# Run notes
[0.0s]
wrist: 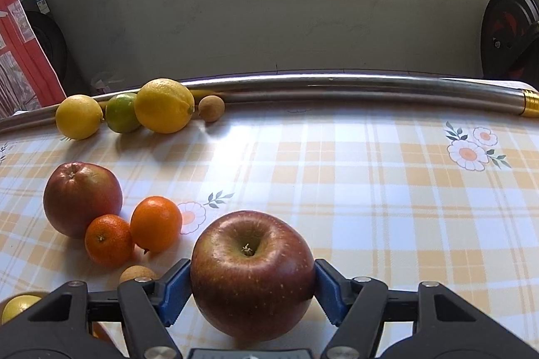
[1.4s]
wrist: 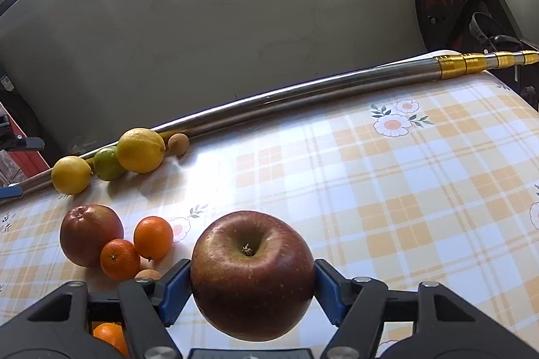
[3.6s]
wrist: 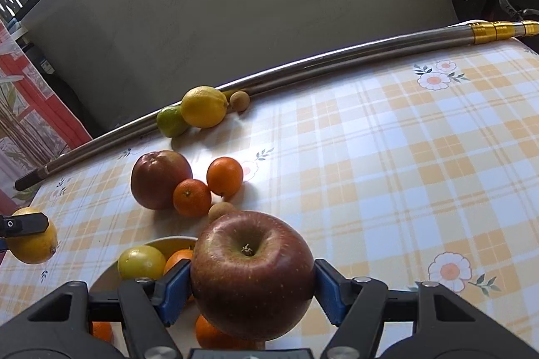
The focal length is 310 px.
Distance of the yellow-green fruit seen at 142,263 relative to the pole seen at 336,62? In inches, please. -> 13.0
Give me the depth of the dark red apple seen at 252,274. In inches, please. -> 4.4
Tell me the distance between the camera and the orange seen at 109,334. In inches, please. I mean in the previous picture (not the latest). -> 7.3
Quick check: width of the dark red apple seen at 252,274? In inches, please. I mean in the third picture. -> 2.0
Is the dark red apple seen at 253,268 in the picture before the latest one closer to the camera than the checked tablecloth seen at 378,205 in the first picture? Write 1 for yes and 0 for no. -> 1
